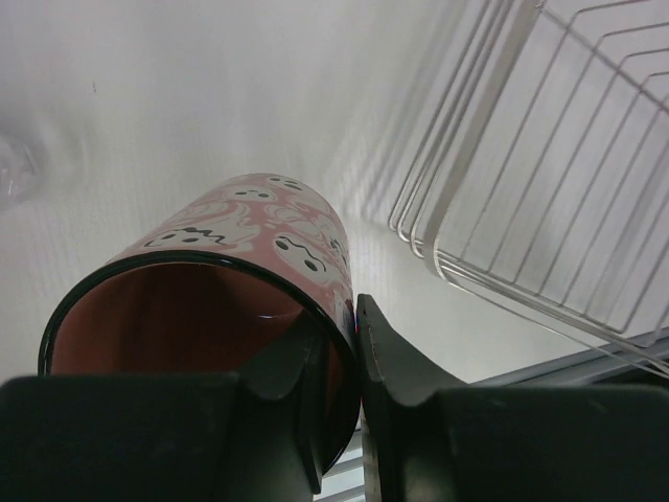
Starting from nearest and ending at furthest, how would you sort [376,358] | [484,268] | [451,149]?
[376,358], [451,149], [484,268]

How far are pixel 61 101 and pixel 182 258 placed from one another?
0.213 metres

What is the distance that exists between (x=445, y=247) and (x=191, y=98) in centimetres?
22.4

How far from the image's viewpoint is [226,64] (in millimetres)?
268

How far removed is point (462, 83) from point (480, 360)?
245mm

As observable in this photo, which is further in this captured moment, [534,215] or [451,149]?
[534,215]

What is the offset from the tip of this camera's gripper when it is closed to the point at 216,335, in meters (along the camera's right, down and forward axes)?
(-0.055, 0.017, 0.029)

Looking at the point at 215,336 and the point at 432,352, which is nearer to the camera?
the point at 215,336

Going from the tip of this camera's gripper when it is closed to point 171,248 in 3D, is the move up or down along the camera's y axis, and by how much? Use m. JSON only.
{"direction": "up", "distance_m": 0.020}

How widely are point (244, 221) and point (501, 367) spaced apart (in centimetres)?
34.2

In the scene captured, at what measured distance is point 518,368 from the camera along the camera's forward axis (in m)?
0.398

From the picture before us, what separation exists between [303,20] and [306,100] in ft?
0.172

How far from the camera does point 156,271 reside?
0.158 meters

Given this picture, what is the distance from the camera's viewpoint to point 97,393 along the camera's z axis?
1.30 inches

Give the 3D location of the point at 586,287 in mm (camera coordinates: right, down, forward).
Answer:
(245, 35, 401)

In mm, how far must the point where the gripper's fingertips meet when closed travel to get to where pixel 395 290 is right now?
196

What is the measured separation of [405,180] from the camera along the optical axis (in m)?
0.322

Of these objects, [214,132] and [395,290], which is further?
[395,290]

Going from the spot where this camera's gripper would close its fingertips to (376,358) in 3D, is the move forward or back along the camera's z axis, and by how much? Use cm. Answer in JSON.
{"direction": "back", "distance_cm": 6.2}

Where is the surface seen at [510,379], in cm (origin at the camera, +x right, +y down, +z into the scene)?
(16.7, 12.5, 39.8)

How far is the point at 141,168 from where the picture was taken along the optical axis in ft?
0.873

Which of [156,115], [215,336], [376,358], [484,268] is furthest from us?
[484,268]

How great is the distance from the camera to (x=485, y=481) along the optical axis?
28 mm

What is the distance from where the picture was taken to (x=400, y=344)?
0.313ft

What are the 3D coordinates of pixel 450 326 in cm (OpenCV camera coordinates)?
(9.8, 6.7, 36.3)

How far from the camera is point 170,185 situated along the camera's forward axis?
0.273 meters
